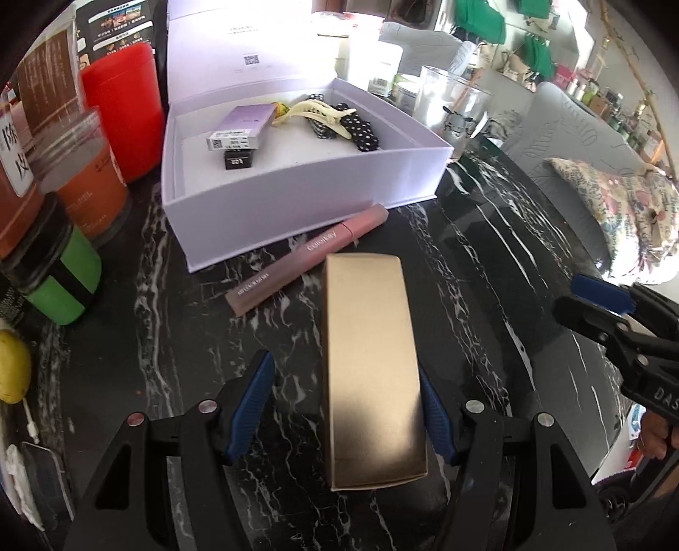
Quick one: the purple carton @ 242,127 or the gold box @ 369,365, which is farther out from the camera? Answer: The purple carton
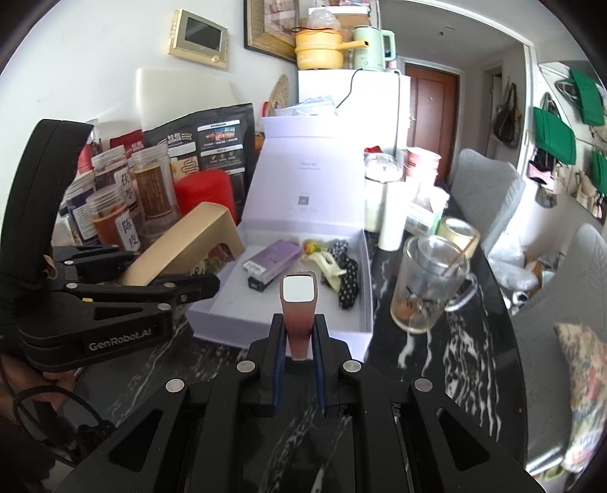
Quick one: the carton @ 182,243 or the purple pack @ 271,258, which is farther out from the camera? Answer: The purple pack
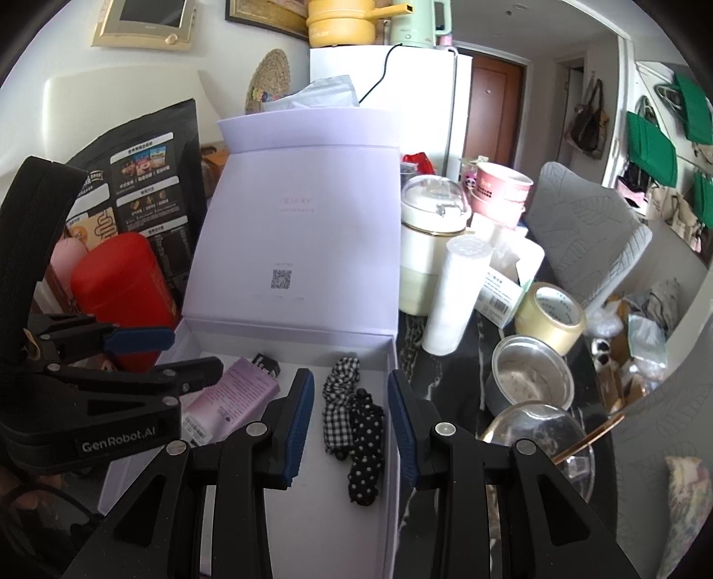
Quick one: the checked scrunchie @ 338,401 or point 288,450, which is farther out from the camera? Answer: The checked scrunchie @ 338,401
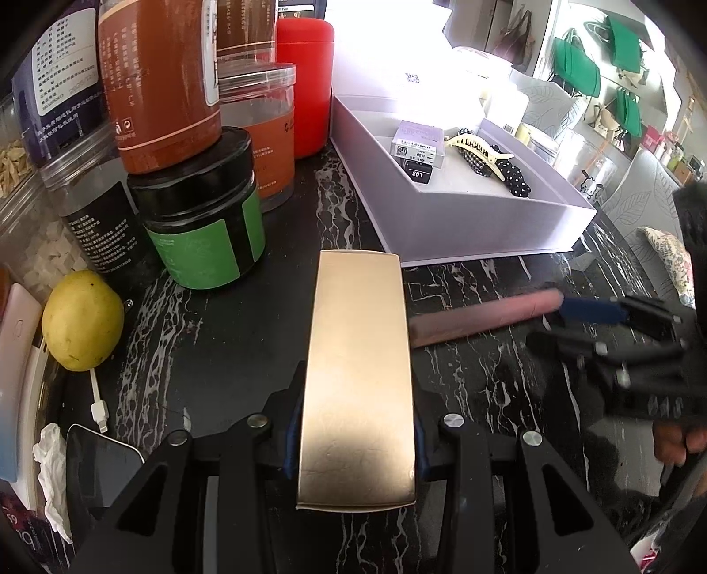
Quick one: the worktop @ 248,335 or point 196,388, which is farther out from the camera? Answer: The worktop @ 248,335
